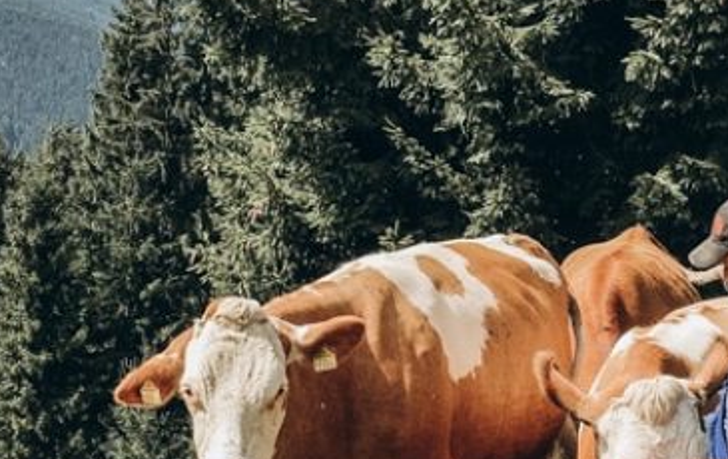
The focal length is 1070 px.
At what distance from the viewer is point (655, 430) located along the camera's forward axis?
4.60 meters

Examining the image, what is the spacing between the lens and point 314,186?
11322mm

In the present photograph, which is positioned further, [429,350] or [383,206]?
[383,206]

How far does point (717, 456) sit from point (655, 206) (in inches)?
239

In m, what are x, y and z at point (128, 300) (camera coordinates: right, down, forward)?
(-7.58, 2.27, 34.84)

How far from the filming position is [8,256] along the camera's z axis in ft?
108

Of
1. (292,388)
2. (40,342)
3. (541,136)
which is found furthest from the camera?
(40,342)

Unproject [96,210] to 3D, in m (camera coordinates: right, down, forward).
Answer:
(-9.24, -0.67, 37.30)

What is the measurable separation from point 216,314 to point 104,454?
98.9 feet

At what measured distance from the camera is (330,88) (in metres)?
11.4

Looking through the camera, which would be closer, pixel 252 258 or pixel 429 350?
pixel 429 350

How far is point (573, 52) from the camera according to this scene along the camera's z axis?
1047 cm

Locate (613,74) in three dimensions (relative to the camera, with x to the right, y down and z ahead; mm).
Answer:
(2460, -1526, 10438)

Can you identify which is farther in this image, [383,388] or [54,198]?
[54,198]

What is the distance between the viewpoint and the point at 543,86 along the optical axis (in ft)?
31.9

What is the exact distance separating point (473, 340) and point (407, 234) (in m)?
4.95

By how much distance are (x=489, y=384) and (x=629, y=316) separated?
1684 millimetres

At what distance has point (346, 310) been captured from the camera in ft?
18.9

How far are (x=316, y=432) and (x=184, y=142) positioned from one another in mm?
30124

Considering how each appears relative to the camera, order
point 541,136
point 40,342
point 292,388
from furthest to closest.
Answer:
1. point 40,342
2. point 541,136
3. point 292,388

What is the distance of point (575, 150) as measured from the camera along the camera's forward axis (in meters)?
10.8

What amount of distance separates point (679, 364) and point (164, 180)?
99.6 feet

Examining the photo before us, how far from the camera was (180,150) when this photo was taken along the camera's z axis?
34754 millimetres
